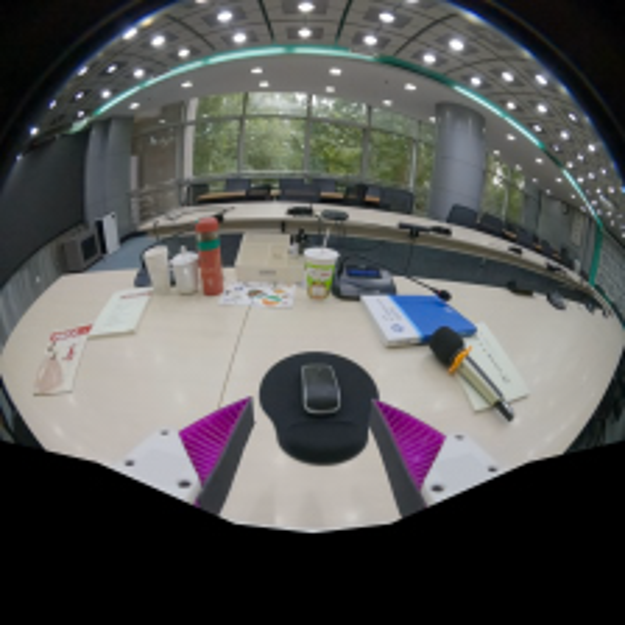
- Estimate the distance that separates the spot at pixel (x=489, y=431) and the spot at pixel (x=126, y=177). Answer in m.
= 6.20
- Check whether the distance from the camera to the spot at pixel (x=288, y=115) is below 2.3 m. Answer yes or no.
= No
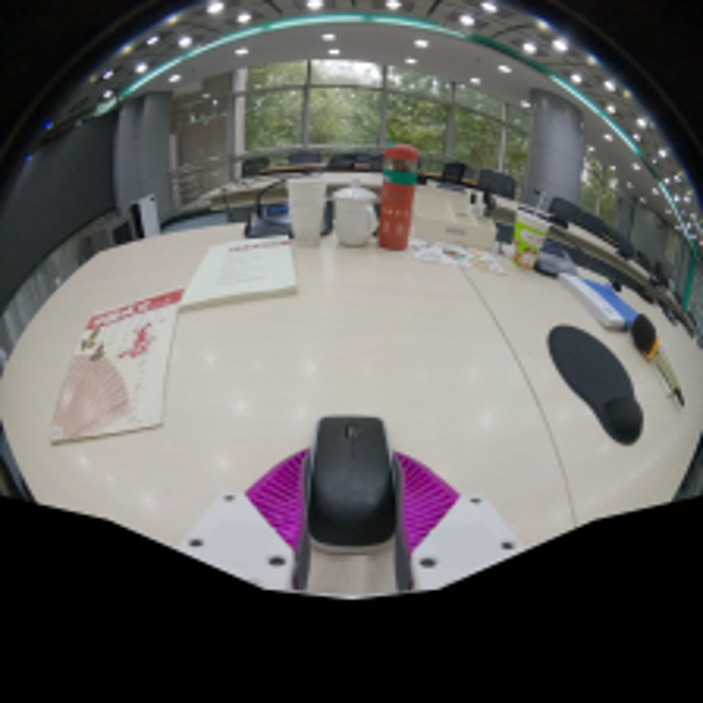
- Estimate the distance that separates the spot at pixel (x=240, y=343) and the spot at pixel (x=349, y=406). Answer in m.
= 0.15
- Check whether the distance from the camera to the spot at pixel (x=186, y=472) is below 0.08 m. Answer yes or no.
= No
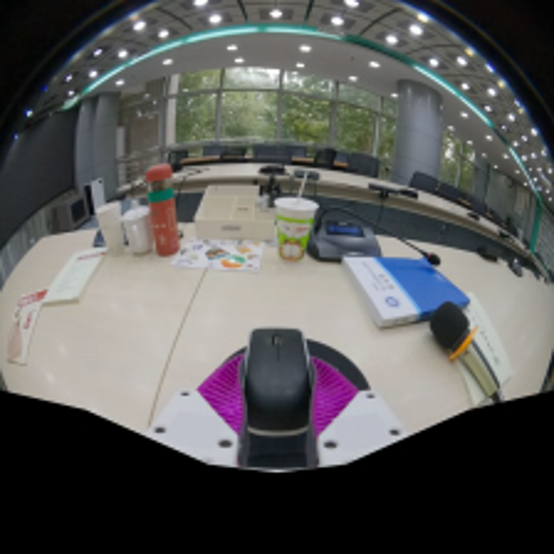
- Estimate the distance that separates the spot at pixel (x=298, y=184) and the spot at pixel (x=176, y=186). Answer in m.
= 0.95
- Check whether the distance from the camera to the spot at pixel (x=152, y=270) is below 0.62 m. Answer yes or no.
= Yes
